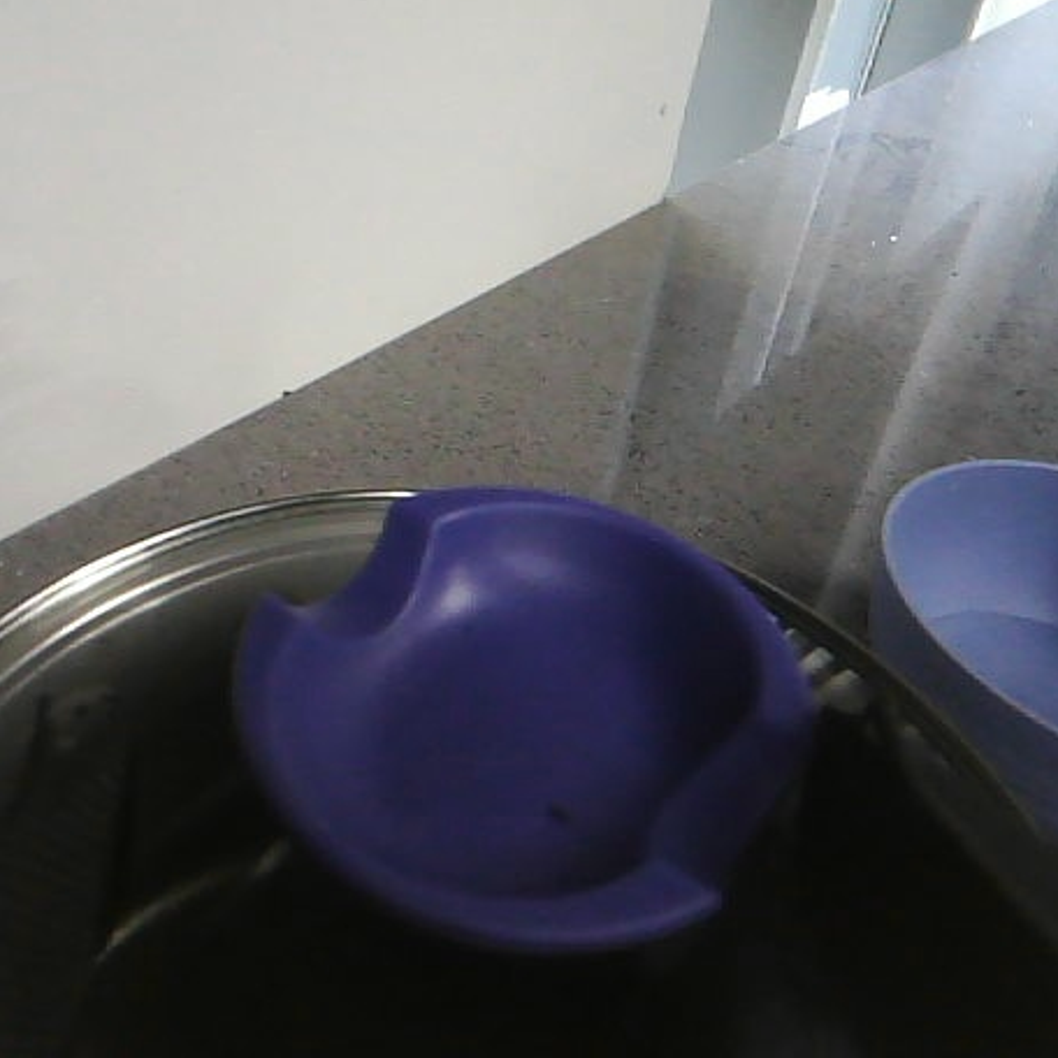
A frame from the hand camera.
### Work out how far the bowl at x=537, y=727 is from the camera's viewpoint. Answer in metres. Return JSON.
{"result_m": 0.128}

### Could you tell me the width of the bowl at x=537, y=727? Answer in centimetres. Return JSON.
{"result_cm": 5.4}

